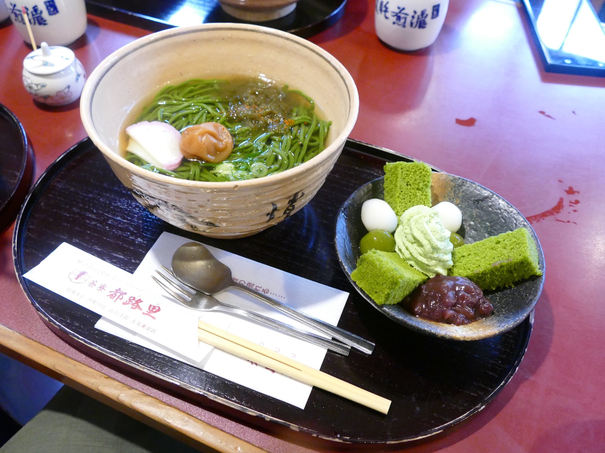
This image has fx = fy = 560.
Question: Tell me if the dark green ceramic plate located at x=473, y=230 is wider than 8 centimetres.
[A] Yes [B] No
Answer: A

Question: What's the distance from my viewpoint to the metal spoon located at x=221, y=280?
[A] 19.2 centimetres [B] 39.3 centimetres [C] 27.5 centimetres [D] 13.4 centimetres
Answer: B

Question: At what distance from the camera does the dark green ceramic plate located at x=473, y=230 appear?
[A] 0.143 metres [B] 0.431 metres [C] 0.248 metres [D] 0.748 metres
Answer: B

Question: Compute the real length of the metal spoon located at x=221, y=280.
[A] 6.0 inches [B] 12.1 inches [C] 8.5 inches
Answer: A

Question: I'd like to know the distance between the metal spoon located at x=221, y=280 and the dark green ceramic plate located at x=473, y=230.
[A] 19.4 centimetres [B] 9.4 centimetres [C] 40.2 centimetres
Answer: A

